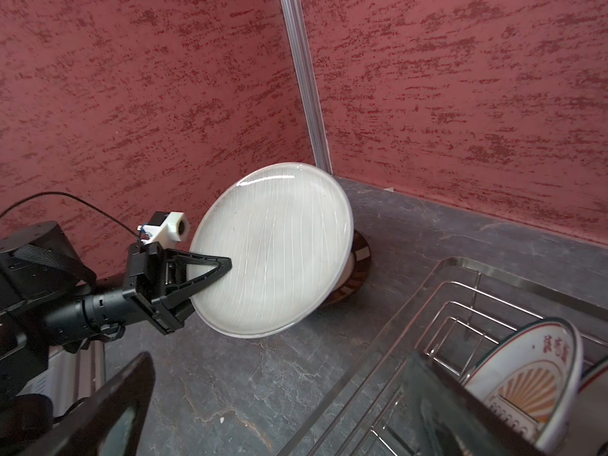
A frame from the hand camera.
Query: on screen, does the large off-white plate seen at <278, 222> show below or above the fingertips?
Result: Above.
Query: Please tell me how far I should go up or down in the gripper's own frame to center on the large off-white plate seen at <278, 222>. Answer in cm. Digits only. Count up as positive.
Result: -5.7
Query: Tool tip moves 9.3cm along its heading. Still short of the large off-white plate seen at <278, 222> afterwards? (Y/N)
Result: Y.
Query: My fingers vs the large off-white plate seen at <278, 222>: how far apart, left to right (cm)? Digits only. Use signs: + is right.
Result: 0.7
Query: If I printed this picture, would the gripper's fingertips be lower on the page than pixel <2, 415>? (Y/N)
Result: N.
